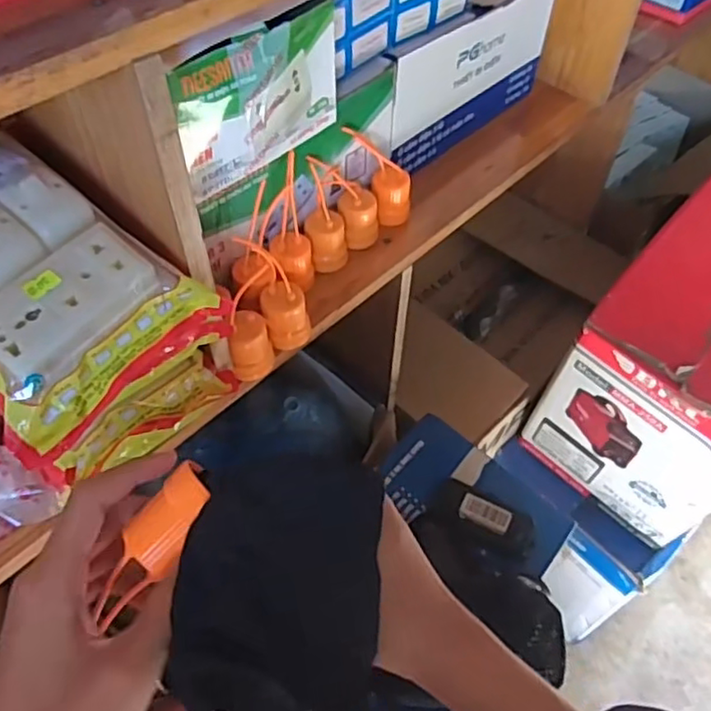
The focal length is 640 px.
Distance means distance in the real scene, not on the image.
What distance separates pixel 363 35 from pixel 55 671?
0.512 m

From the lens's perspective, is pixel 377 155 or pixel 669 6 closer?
pixel 377 155

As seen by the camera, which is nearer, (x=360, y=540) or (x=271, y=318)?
(x=360, y=540)

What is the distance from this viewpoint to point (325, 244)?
60.1cm

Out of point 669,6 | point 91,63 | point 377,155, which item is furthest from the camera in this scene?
point 669,6

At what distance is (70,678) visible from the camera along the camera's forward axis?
264 millimetres

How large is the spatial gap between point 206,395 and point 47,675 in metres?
0.235

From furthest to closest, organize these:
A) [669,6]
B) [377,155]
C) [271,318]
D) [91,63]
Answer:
[669,6]
[377,155]
[271,318]
[91,63]

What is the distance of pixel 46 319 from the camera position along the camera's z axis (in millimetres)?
368

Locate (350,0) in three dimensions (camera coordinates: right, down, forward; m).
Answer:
(-0.004, -0.286, 0.515)

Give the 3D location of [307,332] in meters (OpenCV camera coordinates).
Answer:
(-0.043, -0.021, 0.570)

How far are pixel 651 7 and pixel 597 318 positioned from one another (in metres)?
0.566

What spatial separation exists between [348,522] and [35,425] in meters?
0.190

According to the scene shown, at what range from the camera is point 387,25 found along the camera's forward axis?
56.3 centimetres

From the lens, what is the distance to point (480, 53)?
2.240ft

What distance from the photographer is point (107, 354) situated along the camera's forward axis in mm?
387

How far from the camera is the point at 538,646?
568 millimetres

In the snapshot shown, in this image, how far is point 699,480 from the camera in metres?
0.702

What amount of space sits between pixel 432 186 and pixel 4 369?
49.0 centimetres

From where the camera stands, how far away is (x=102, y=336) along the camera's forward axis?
383mm

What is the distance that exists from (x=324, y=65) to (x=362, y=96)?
0.328 ft

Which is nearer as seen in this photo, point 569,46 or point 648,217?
point 569,46

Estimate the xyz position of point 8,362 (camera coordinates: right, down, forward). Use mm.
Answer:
(-192, 4, 354)
